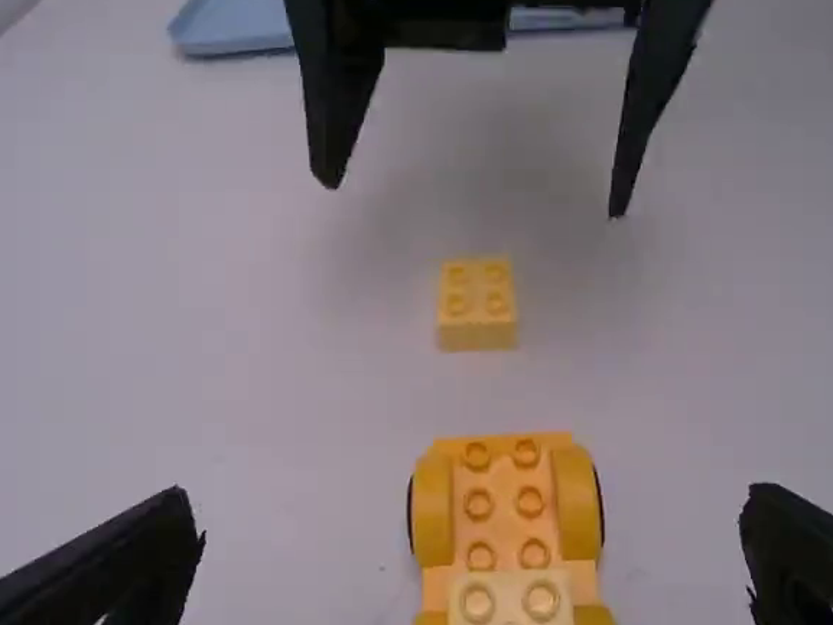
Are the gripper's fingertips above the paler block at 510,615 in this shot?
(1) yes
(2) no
(1) yes
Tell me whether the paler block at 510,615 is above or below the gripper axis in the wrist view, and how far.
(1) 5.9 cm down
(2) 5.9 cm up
(1) 5.9 cm down
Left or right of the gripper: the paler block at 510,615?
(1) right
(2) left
(1) right
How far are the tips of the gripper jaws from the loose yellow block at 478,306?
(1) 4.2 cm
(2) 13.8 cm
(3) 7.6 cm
(2) 13.8 cm
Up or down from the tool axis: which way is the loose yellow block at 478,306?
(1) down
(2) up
(1) down
